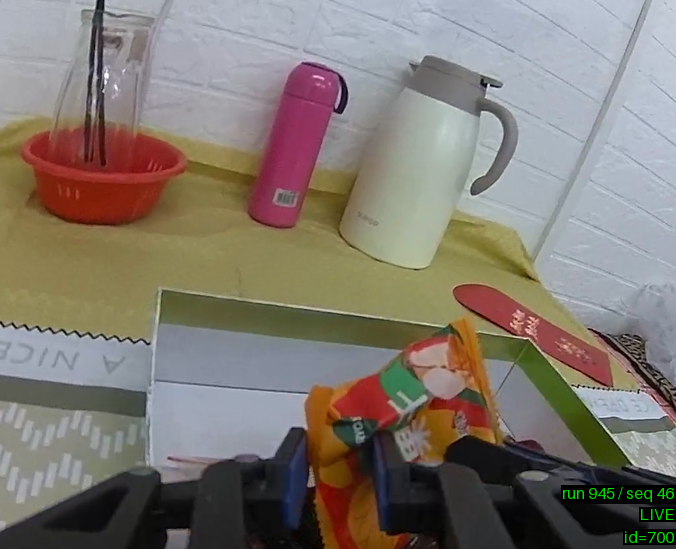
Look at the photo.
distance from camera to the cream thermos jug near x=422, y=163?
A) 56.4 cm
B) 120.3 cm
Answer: A)
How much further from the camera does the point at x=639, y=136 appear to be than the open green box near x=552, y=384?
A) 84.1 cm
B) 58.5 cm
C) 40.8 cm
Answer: C)
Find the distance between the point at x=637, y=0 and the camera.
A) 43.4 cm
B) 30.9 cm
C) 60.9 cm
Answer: C)
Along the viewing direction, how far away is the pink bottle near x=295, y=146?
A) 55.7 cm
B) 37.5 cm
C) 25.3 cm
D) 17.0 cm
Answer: A)
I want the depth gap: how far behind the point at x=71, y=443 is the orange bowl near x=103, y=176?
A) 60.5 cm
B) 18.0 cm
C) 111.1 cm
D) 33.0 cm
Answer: B)
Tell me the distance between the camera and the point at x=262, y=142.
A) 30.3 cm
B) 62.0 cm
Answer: B)
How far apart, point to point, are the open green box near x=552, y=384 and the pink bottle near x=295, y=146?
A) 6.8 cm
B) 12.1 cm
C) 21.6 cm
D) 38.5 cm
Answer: D)
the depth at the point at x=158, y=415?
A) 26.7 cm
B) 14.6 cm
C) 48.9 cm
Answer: A)
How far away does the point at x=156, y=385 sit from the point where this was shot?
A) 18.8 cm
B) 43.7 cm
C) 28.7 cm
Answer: C)
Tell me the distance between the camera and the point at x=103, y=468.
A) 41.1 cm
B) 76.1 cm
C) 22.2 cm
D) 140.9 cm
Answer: C)
